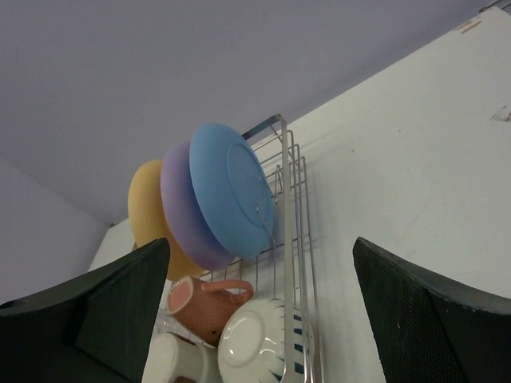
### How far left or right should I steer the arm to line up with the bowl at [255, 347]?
0.4 cm left.

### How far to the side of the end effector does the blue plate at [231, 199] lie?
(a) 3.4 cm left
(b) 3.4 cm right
(a) 3.4 cm left

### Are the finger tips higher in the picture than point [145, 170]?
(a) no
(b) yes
(a) no

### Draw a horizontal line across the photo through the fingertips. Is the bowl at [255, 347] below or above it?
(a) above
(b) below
(b) below

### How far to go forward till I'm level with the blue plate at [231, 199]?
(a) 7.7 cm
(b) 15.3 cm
(b) 15.3 cm

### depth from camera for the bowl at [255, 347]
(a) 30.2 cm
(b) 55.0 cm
(a) 30.2 cm

